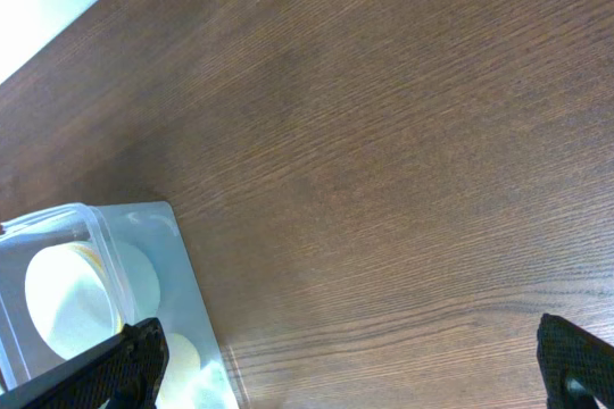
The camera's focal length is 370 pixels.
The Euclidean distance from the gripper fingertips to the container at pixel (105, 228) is 11.1 inches.
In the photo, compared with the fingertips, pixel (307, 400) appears lower.
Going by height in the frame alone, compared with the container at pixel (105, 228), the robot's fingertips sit lower.
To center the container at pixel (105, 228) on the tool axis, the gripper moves 7.7 inches to the left and 2.8 inches down.
